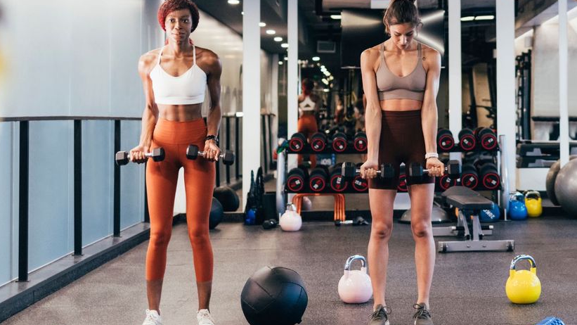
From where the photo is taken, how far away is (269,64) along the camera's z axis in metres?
7.20

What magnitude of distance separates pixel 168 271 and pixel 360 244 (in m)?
1.72

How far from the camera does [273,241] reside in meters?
5.70

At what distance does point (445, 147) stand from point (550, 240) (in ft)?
4.58

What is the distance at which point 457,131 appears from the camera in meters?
7.13

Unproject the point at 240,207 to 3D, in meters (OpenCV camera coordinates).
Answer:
(-0.53, 0.49, 7.33)

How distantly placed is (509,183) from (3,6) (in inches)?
195

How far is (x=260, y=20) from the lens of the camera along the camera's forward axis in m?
7.10

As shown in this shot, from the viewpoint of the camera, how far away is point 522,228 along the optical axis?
6249 millimetres

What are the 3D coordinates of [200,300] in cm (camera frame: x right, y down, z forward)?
(-40, 62, 304)

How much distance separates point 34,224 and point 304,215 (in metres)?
3.44

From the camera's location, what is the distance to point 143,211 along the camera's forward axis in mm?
6353

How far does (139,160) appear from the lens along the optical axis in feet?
9.41

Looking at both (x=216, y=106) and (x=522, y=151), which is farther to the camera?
(x=522, y=151)

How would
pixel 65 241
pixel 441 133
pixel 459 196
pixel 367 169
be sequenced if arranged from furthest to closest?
pixel 441 133 > pixel 459 196 > pixel 65 241 > pixel 367 169

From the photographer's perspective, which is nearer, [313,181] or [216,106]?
[216,106]

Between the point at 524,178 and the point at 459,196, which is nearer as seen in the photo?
the point at 459,196

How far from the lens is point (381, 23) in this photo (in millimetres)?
7076

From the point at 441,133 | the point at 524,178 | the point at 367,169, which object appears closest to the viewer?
the point at 367,169

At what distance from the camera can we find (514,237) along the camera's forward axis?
5738mm

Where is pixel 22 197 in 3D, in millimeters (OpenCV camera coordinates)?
(-1433, 187, 3646)

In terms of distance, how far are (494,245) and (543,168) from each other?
310cm

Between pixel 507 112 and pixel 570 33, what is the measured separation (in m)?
4.23
